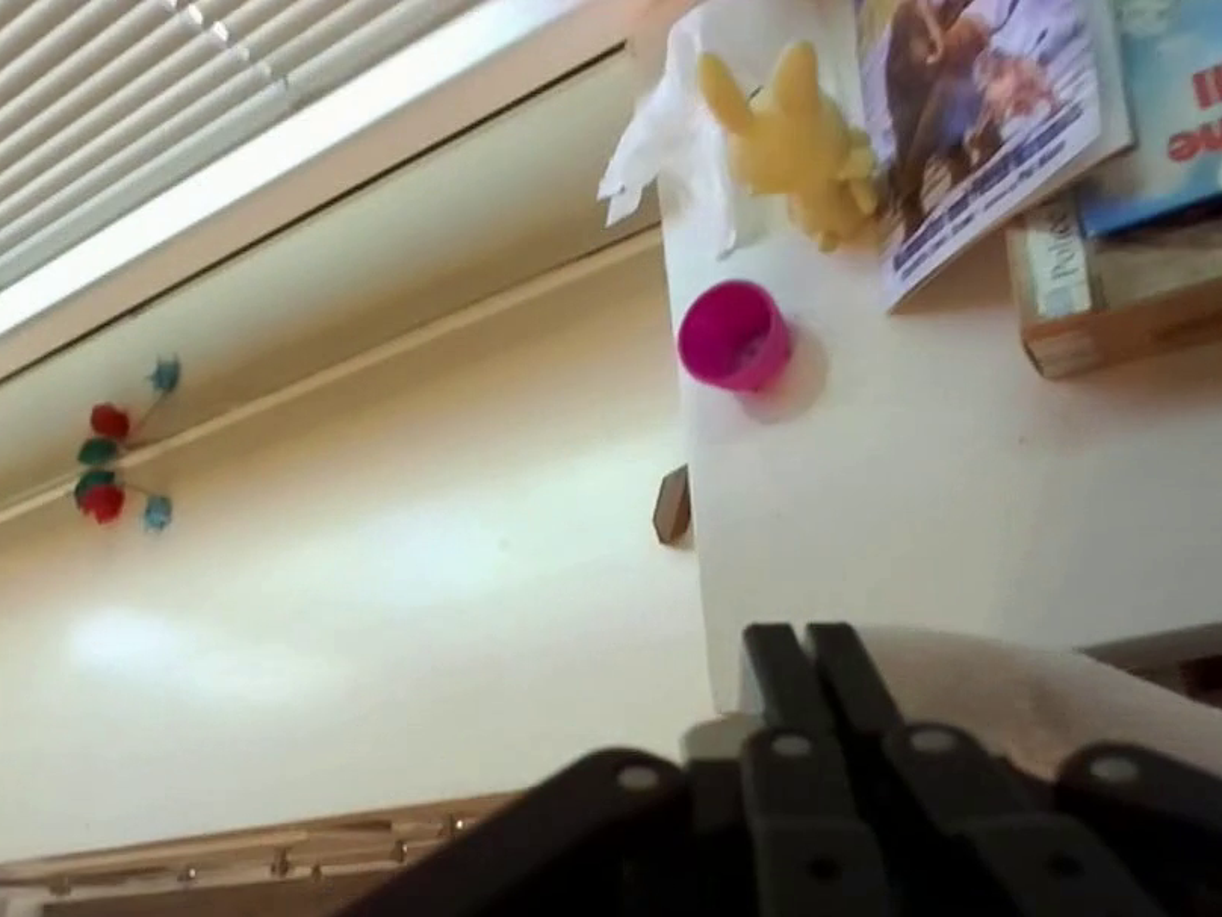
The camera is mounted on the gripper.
In reality, the pink cup is 6 cm wide.
The picture book at column 994, row 93 sits 50 cm from the camera.
distance from the pink cup at column 731, row 342 to the picture book at column 994, row 93 is roughly 18 cm
